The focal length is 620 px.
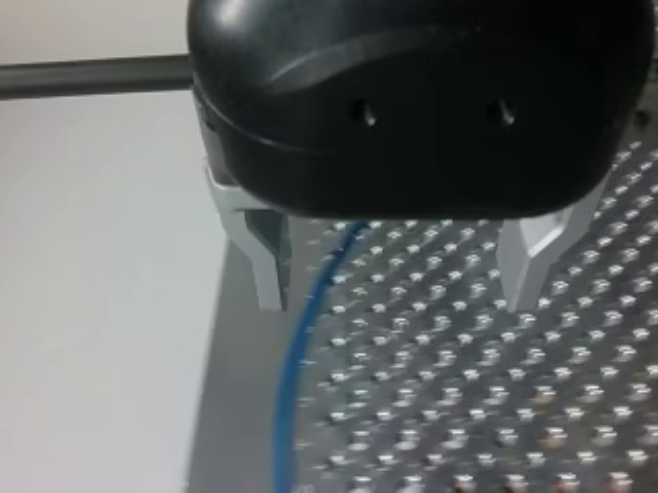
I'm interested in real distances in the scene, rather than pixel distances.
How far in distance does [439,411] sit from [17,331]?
0.767 feet

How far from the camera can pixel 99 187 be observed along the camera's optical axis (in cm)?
43.8

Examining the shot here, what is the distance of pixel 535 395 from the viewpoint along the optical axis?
26.6 cm

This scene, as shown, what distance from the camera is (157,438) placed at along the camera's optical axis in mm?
289

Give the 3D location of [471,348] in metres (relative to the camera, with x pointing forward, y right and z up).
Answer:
(0.286, 0.066, -0.047)

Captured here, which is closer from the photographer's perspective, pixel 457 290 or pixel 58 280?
pixel 457 290

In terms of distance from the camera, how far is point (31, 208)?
0.43 m

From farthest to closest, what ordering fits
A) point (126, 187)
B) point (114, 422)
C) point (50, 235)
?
point (126, 187)
point (50, 235)
point (114, 422)

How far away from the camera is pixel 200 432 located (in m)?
0.27

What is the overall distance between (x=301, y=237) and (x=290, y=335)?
67 mm

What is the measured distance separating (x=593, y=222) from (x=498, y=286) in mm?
71

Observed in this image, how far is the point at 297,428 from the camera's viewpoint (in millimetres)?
268

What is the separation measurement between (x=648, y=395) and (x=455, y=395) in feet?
0.27

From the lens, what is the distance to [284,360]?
293mm

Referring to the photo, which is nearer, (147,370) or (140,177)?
(147,370)

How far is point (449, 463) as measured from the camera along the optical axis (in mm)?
249

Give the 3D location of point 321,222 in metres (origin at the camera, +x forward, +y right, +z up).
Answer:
(0.355, -0.004, 0.013)

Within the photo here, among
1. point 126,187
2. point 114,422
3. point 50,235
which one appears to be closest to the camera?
point 114,422

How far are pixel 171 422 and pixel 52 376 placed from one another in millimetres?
74

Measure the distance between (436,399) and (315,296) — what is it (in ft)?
0.27

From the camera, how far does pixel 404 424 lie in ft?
0.86

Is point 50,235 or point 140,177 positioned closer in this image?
point 50,235

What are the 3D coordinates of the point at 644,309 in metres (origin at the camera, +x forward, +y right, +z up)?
(0.292, 0.150, -0.030)
